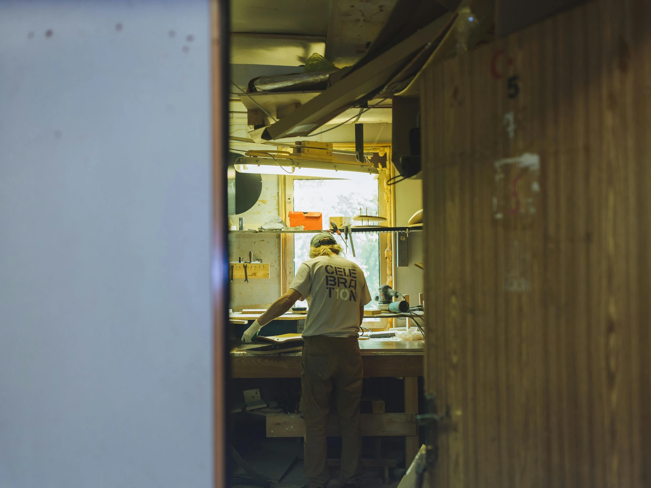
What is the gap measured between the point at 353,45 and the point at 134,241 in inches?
92.9

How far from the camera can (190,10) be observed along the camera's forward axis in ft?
3.61

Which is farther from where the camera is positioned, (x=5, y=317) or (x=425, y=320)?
(x=425, y=320)

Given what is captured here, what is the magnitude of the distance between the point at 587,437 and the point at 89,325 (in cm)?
131

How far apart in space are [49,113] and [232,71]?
2937mm

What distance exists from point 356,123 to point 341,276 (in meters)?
1.17

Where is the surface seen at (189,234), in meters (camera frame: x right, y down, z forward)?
(-0.34, -0.02, 1.10)

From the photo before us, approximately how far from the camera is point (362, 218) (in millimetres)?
4261

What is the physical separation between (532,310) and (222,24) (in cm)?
114

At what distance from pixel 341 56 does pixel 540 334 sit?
8.10 ft

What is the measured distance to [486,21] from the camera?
160cm

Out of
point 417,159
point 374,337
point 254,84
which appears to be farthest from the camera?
point 374,337

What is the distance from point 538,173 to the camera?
1.23 metres

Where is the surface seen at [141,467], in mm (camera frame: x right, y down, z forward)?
(-468, 567, 1115)

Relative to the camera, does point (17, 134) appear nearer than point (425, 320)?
Yes

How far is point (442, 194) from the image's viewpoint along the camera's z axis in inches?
58.7

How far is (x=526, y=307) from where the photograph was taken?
4.17ft

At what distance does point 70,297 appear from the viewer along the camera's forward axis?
3.64ft

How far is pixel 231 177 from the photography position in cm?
442

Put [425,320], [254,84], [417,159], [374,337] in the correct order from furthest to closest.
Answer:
[374,337]
[254,84]
[417,159]
[425,320]

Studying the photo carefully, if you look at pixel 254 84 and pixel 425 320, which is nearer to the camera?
pixel 425 320

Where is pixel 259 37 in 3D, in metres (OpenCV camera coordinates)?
(-0.45, -1.38, 2.92)

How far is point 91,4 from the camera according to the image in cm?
111
